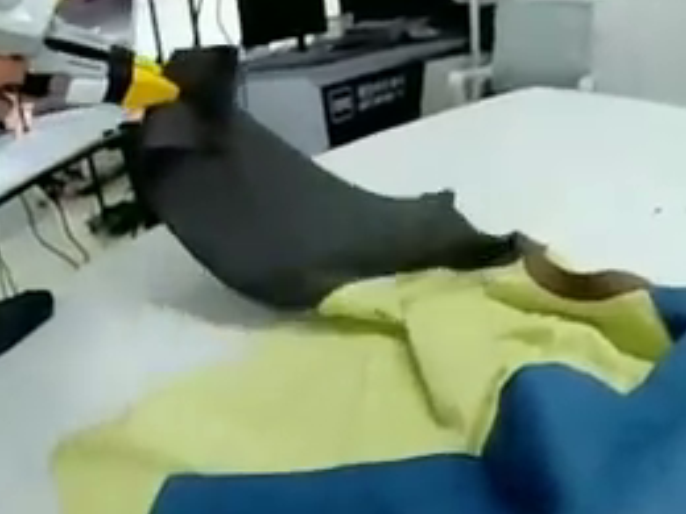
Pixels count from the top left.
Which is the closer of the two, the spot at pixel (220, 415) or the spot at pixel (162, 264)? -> the spot at pixel (220, 415)
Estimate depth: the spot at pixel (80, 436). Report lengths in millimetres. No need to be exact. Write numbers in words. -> three hundred eighteen millimetres
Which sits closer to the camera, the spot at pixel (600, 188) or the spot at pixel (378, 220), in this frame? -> the spot at pixel (378, 220)
